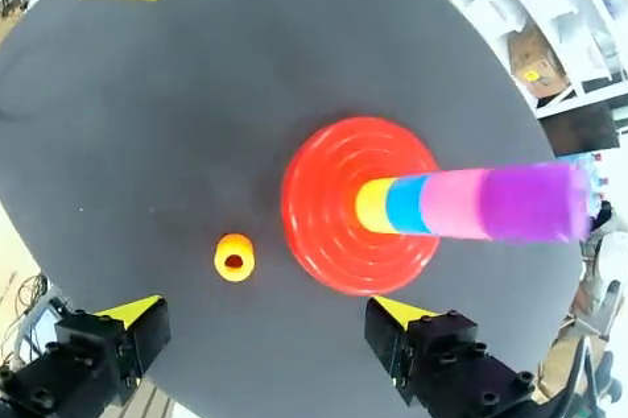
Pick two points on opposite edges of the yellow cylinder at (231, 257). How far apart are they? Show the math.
Real size: about 2.8 cm
Edge pixels: (214, 257), (253, 257)
Size in pixels = 253 - 214 = 39 px
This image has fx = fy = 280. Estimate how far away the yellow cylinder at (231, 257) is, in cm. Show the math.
Depth = focal length * real size / size in pixels = 280 * 2.8 / 39 = 20.1 cm
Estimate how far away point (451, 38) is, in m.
0.29
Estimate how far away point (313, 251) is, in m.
0.23
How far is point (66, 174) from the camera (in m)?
0.22
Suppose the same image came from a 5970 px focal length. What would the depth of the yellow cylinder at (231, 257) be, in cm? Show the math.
Depth = focal length * real size / size in pixels = 5970 * 2.8 / 39 = 428.6 cm
